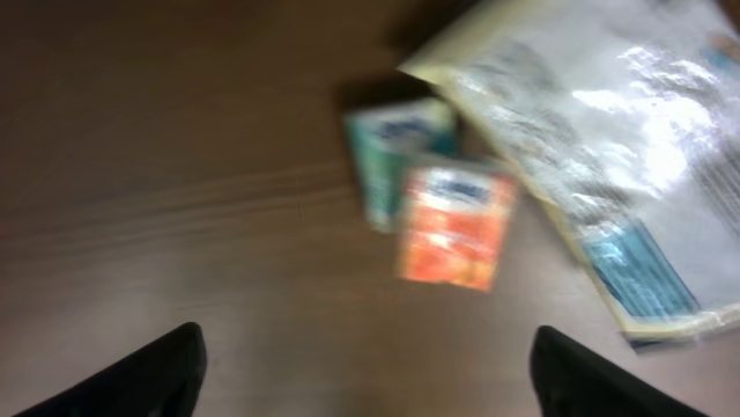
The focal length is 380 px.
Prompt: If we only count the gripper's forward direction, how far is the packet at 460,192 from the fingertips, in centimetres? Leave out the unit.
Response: 11.2

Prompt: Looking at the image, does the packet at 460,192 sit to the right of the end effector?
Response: Yes

